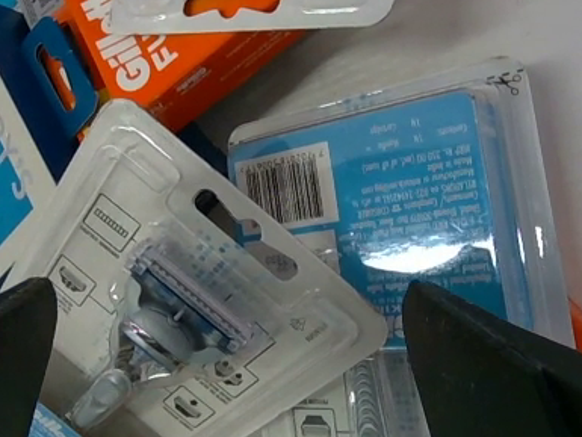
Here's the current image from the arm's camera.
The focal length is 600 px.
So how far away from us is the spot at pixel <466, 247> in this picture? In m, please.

0.167m

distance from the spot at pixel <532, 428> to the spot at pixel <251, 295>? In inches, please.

4.0in

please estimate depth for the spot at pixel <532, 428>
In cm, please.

8.7cm

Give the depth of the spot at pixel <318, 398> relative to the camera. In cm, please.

20.6cm

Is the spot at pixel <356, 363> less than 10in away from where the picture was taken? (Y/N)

Y

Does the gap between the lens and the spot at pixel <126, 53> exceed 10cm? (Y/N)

Y

